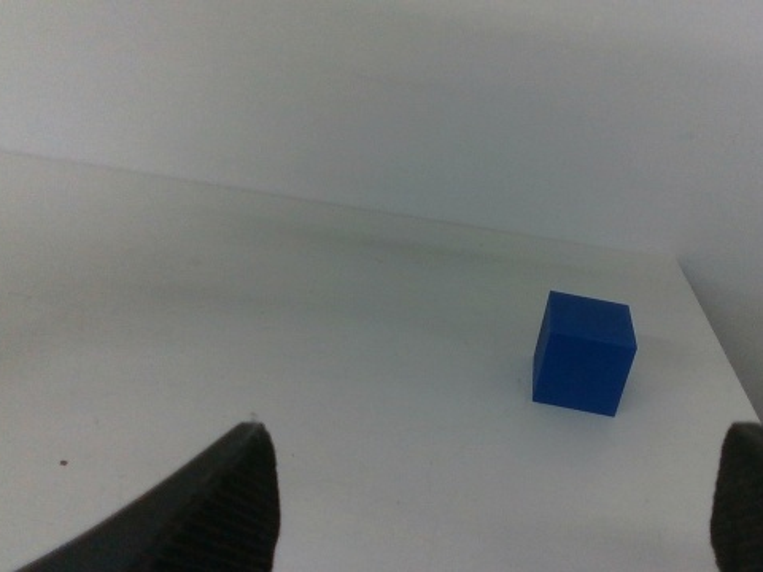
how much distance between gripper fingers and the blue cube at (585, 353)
11 in
